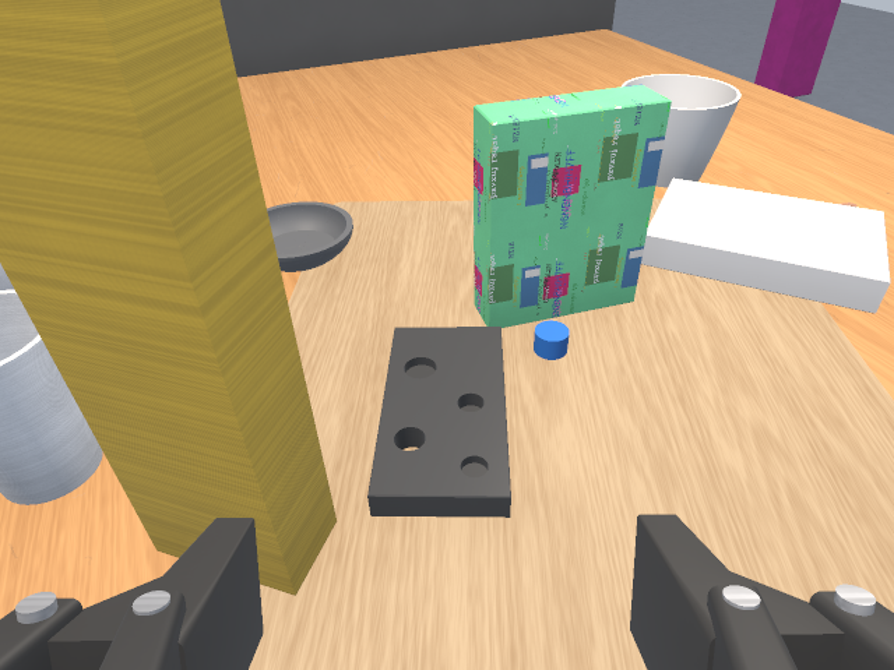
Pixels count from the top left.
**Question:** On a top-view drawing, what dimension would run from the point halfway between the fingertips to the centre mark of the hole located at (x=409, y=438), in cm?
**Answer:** 14.4 centimeters

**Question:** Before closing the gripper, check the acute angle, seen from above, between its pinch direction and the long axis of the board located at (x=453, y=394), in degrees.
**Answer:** 88°

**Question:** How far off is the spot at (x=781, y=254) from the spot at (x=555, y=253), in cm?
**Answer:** 15.5 centimeters

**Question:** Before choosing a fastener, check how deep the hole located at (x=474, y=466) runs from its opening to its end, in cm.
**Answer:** 0.5 centimeters

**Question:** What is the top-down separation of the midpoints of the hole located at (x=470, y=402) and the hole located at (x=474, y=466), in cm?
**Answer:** 4.1 centimeters

